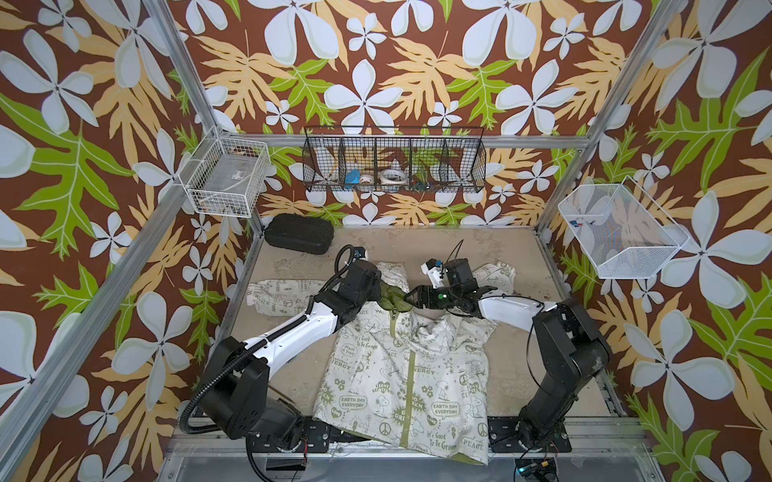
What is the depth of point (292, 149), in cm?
99.4
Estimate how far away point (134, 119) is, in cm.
64.1
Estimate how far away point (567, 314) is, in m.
0.542
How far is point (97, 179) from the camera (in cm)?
55.8
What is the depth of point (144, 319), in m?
0.664
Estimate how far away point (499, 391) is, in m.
0.835
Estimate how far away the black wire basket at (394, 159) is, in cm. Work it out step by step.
Edge pixels: (394, 192), (395, 126)
Real span ≈ 21.4 cm
Apparent span = sqrt((395 - 394)^2 + (192 - 126)^2) = 66 px
Focal length ≈ 290 px
Distance from the camera = focal length * real span / apparent span = 290 * 21.4 / 66 = 94.0 cm
